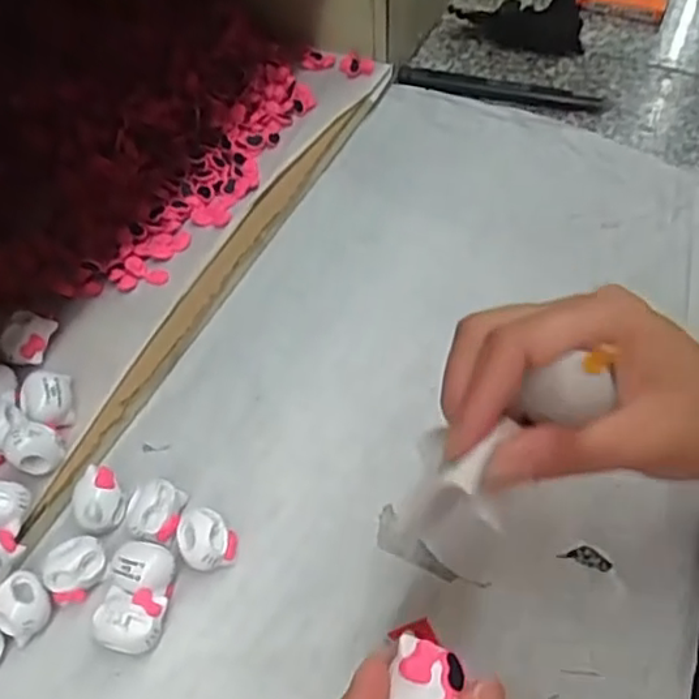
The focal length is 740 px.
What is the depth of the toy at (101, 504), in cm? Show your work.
Endpoints: (98, 465), (98, 535)
True span: about 3.0 cm
Apparent span = 535 - 465 = 70 px
Distance from the camera = focal length * true span / apparent span = 740 * 3.0 / 70 = 31.7 cm
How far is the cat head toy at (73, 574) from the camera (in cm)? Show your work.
Endpoints: (73, 537), (73, 603)
True span: about 2.7 cm
Apparent span = 603 - 537 = 66 px
Distance from the camera = focal length * true span / apparent span = 740 * 2.7 / 66 = 30.3 cm
